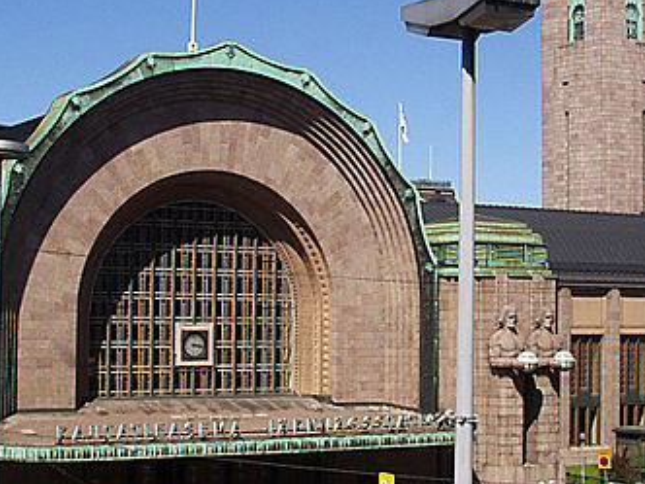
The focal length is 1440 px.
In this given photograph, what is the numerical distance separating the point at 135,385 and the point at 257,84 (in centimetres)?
1089

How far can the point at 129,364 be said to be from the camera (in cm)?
4816

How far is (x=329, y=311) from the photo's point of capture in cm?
5109

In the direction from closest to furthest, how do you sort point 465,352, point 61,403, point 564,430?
point 465,352, point 61,403, point 564,430

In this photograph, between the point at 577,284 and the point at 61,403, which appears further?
the point at 577,284

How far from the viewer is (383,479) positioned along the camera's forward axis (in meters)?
37.7

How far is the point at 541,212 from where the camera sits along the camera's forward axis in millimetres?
75687

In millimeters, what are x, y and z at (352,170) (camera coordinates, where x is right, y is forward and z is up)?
(1069, 50913, 2548)

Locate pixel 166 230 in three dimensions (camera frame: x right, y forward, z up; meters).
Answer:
(-5.30, 48.92, 0.40)

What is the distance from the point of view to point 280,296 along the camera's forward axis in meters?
51.4

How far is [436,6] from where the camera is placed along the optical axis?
17.9 m

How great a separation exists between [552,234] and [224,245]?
2806 centimetres

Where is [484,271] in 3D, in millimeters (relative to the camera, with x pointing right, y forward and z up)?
(5949, 52611, -1069)

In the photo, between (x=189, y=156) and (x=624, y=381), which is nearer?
(x=189, y=156)

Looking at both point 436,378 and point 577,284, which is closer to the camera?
point 436,378

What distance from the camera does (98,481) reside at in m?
46.0

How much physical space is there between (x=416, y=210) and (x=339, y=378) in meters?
6.64

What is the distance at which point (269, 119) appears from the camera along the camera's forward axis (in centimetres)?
4917

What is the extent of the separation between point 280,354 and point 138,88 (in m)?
11.4

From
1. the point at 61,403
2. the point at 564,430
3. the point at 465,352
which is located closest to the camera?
the point at 465,352

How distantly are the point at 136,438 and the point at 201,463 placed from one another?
19.0 feet

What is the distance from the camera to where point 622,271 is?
72.8 metres

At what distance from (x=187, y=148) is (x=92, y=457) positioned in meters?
11.1
